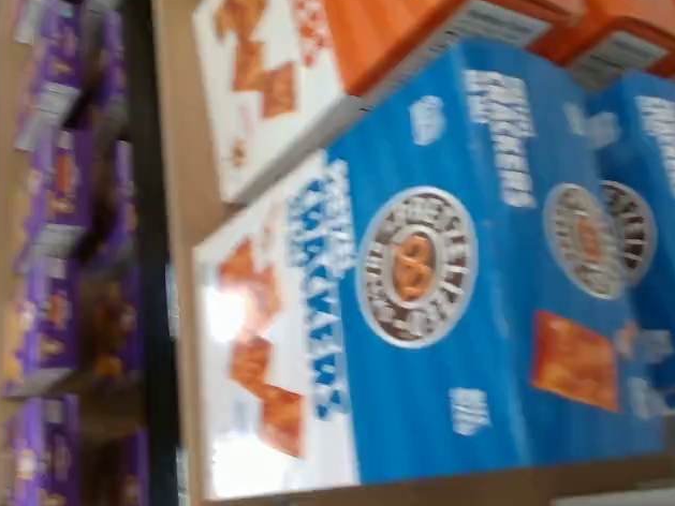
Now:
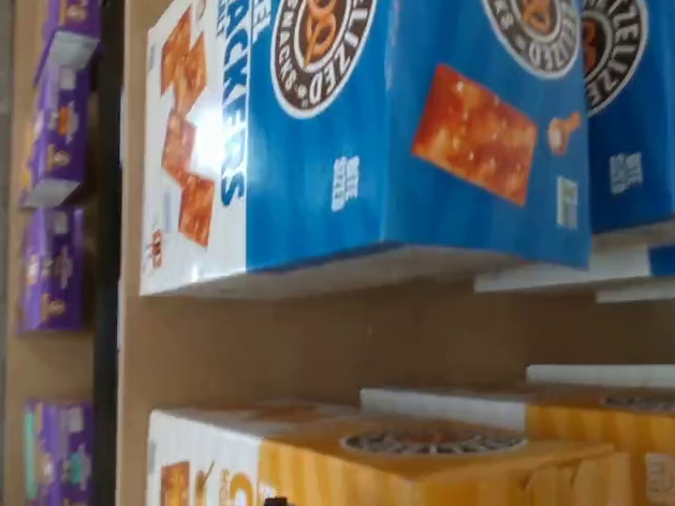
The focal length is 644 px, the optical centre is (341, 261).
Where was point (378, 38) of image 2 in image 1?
[482, 292]
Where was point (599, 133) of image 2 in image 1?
hidden
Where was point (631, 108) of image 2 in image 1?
[651, 294]
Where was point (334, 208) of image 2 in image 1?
[461, 432]
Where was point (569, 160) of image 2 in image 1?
[637, 362]
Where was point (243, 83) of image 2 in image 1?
[327, 311]
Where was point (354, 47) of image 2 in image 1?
[454, 294]
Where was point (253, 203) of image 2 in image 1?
[361, 420]
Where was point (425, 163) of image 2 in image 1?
[543, 392]
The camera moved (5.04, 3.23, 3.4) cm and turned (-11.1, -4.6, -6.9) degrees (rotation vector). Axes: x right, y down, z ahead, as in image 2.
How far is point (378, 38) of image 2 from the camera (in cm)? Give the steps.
Match in image 1: (482, 292)
Lens distortion: small
With the camera's turn undone = (482, 292) rotated by (11.1, 4.6, 6.9) degrees = (541, 187)
Parallax in x = 541 - 378 = 163 px
Pixels from centre = 541 - 341 = 200 px
Depth = (focal length × move right - pixels from centre × move ahead) / parallax = (644 × 5.04 - 200 × 3.4) / 163 = (3245.76 - 680) / 163 = 2565.76 / 163 = 15.7 cm
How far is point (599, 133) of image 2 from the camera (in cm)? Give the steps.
Match in image 1: hidden, so can't triangulate
Estimated depth ≈ 23.7 cm
